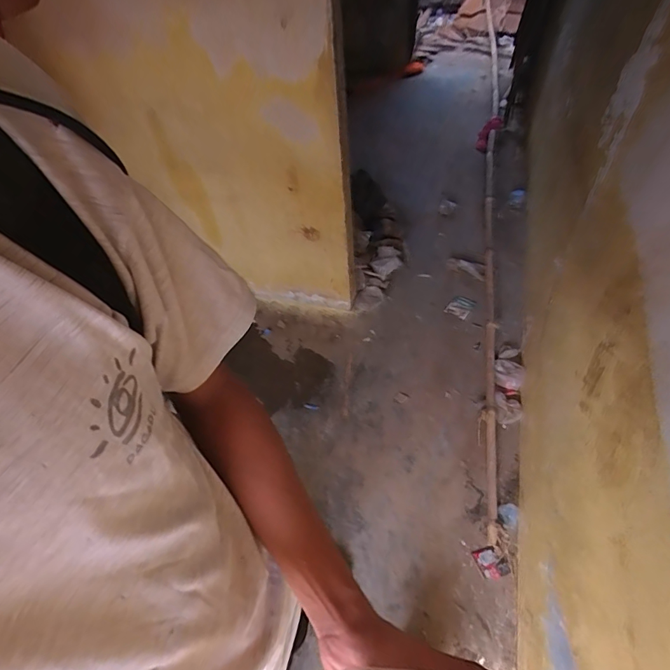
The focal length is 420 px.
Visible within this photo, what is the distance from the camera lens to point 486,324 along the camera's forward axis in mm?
1721

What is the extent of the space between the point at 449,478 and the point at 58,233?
4.690 feet

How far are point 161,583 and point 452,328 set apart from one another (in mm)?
1628

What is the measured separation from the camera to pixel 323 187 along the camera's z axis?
1.379 metres

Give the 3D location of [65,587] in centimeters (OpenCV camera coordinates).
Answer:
(-14.2, 13.3, 22.3)

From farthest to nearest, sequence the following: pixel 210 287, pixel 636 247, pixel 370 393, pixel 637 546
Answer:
pixel 370 393 → pixel 636 247 → pixel 637 546 → pixel 210 287

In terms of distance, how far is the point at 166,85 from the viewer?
1.184 metres

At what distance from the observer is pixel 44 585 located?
212mm

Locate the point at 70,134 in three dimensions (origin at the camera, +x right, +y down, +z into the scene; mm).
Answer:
(-135, -102, 215)

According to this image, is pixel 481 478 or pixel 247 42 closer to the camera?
pixel 247 42

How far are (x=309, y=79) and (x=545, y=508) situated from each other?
4.325 ft

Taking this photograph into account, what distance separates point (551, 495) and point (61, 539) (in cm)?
120.3

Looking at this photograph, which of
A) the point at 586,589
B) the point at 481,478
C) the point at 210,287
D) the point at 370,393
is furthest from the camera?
the point at 370,393

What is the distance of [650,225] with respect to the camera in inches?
33.87

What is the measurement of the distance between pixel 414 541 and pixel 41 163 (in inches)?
55.50

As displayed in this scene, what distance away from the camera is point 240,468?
0.396 m

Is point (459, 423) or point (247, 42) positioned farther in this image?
point (459, 423)

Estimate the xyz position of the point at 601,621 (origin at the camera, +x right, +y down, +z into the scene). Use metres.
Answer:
(0.473, 0.508, 0.748)

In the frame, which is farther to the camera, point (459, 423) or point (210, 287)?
point (459, 423)

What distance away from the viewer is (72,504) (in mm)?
210

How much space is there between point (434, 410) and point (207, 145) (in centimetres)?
118.3

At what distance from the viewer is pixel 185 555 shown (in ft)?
1.010

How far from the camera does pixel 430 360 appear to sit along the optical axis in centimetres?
172.8
